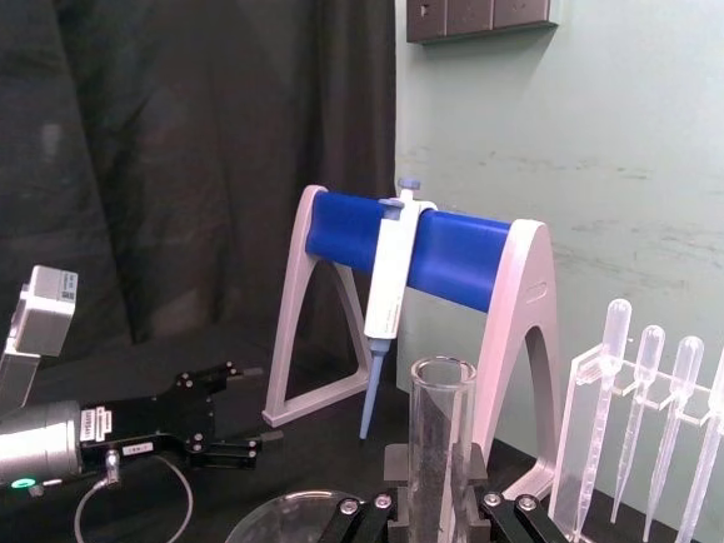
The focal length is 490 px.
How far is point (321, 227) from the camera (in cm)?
53.3
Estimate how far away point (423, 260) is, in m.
0.421
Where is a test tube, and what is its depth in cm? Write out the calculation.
Position in the image: (442, 393)
Edge pixels: (409, 457), (469, 460)
Span in the image = √((469 − 409)² + (460 − 457)²) = 60 px
Physical span ≈ 1.7 cm
Distance from the camera = focal length × physical span / span in the image = 490 × 1.7 / 60 = 13.9 cm
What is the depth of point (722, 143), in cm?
59.0
